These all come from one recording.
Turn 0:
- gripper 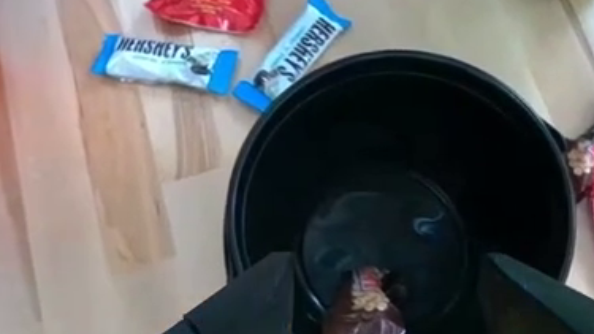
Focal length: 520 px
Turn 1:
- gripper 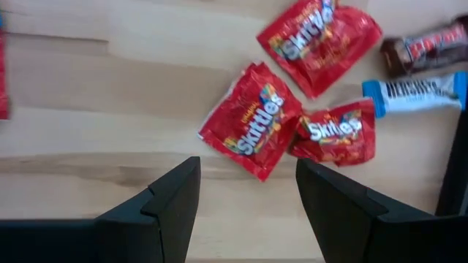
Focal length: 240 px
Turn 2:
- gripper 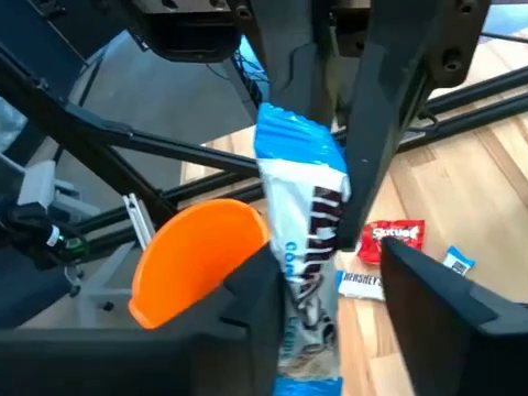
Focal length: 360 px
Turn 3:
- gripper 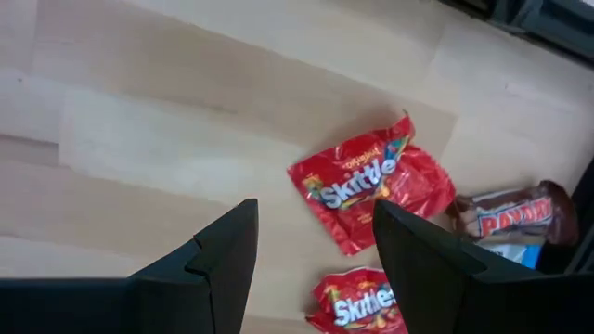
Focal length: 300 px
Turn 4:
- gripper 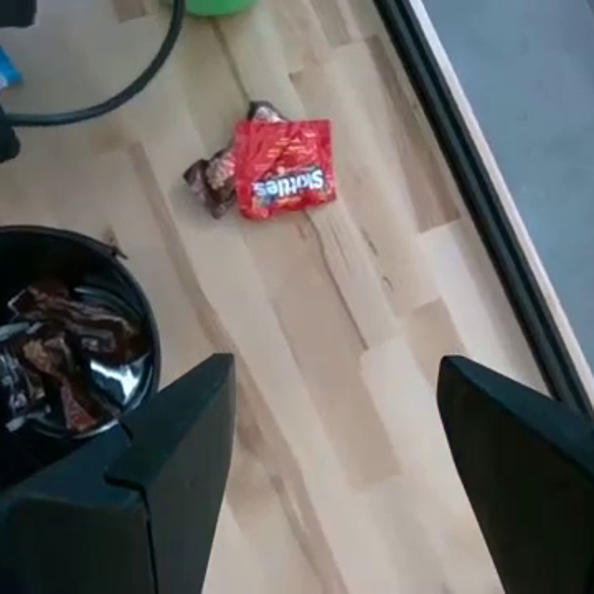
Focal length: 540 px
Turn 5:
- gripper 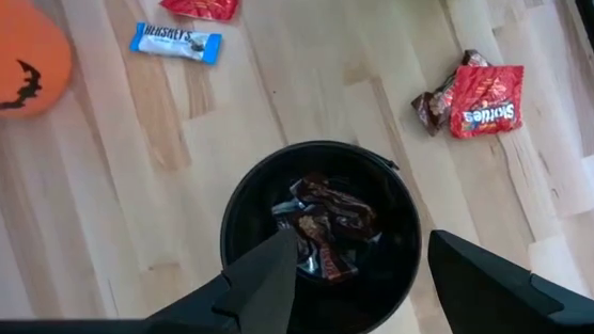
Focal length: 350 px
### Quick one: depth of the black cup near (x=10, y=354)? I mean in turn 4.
36.2cm

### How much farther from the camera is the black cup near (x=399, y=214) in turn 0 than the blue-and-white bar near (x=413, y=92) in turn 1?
12.6cm

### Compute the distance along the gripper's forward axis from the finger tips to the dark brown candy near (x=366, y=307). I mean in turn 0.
11.9cm

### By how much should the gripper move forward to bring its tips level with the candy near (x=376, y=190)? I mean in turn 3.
6.1cm

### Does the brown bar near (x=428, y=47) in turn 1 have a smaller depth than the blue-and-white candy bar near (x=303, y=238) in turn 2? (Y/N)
N

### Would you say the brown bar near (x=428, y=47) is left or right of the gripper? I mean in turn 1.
right

